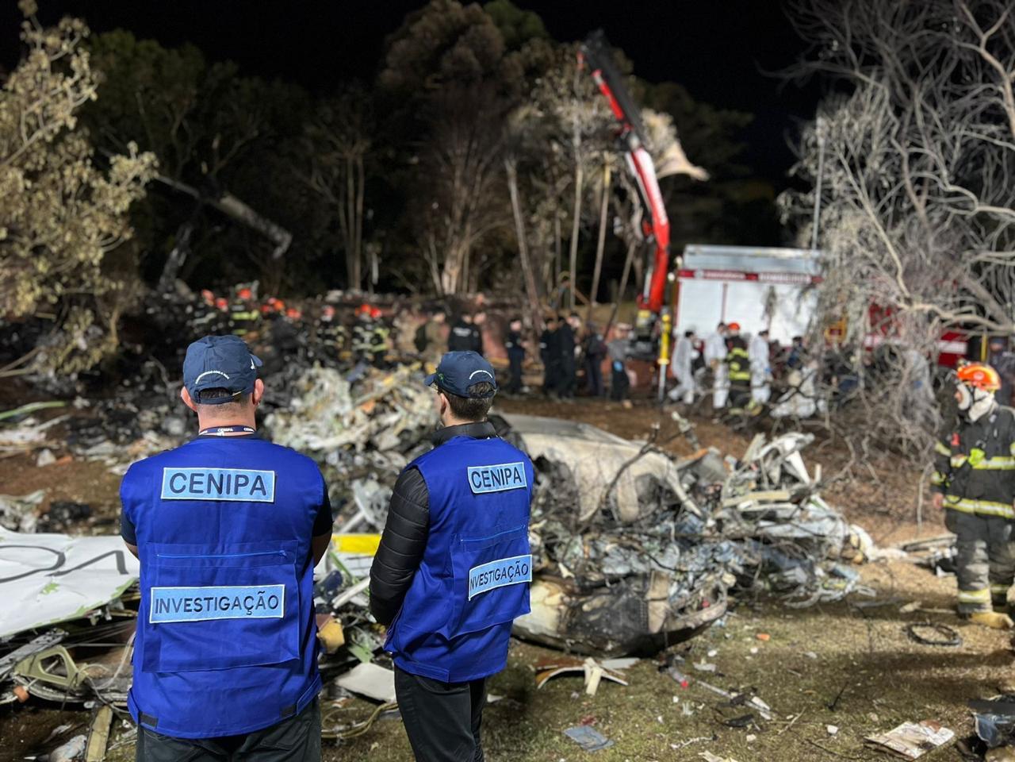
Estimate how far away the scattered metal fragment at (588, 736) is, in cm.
355.9
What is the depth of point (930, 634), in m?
4.891
